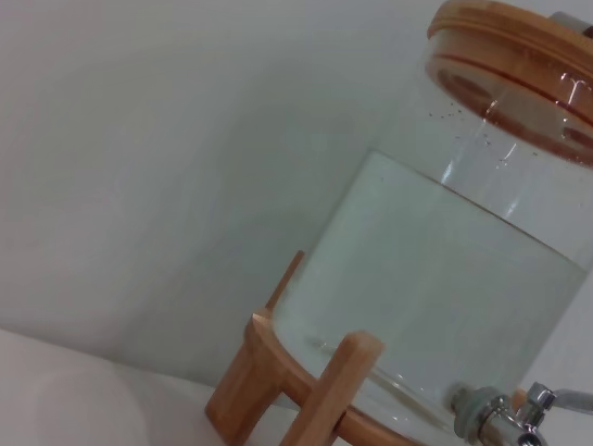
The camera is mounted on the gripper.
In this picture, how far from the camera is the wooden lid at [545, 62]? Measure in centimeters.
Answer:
31.1
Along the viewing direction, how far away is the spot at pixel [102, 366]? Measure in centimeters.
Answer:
47.1
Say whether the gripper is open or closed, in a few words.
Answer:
No gripper is visible.
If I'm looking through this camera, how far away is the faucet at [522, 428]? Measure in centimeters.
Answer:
33.3
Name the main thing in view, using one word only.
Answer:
Dispenser
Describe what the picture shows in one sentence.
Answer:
A clear drink dispenser with a wooden lid, a metal tap and a wooden stand is partly filled with liquid and stands on a white surface against a pale wall.
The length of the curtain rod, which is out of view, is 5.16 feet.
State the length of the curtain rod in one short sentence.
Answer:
The curtain rod is 5.16 feet long.
